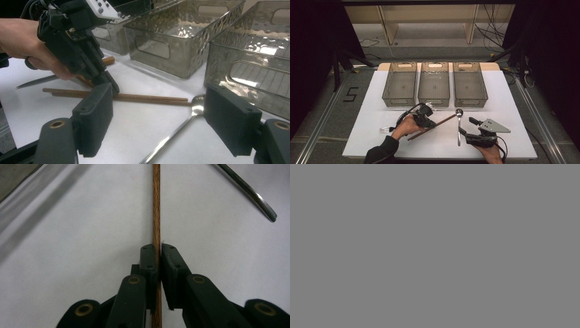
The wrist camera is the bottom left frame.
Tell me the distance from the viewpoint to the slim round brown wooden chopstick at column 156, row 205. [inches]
4.7
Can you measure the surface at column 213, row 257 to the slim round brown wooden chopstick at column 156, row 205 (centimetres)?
6.6
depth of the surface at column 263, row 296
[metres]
0.132
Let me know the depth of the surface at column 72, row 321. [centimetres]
4.9
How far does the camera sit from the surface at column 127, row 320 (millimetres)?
47
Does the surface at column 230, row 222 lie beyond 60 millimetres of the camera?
Yes
